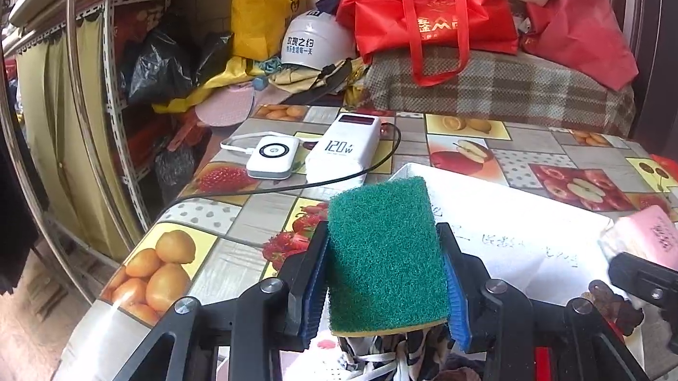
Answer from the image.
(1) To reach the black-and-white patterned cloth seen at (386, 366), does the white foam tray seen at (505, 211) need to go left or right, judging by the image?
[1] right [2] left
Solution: 2
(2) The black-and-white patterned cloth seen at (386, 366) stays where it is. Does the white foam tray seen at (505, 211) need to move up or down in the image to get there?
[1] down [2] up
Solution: 1
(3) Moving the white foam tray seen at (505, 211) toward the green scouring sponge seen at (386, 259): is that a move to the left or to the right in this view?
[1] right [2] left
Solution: 2
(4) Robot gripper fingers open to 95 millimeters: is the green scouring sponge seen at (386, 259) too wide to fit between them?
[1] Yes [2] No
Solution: 2
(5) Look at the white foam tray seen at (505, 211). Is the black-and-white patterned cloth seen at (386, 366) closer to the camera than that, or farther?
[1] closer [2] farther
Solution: 1
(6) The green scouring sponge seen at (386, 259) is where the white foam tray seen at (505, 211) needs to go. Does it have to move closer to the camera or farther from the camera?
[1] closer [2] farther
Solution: 1
